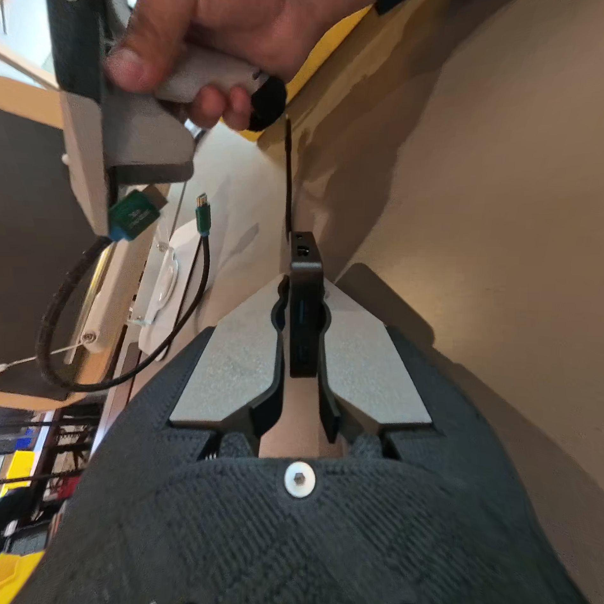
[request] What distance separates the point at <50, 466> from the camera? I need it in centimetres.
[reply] 169 cm
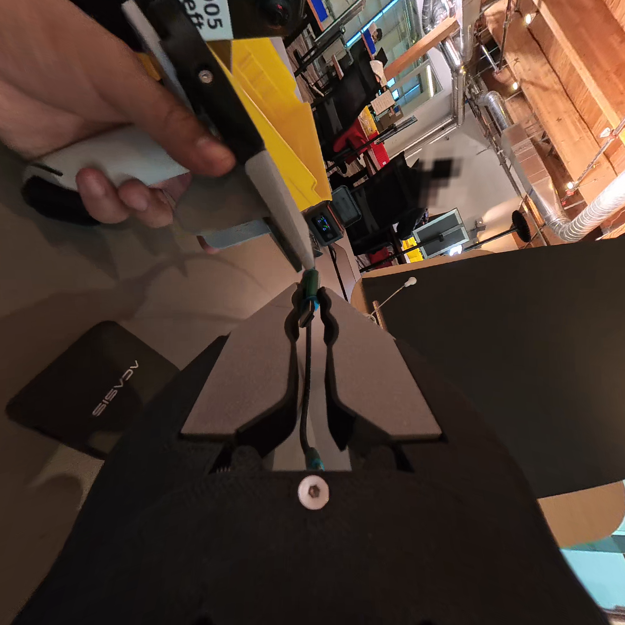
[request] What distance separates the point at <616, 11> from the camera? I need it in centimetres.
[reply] 285 cm
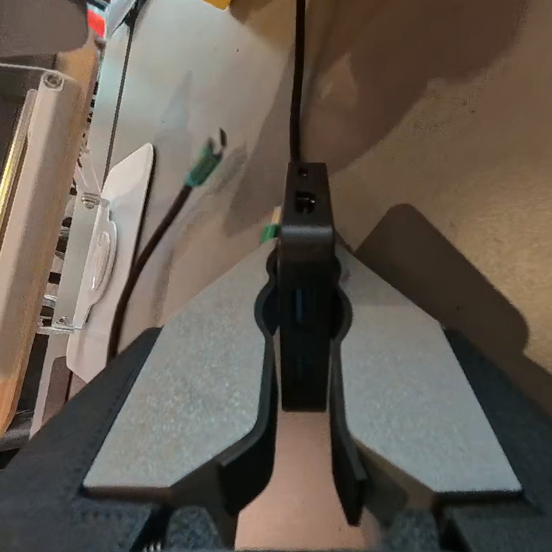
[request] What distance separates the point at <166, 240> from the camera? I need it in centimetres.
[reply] 33 cm
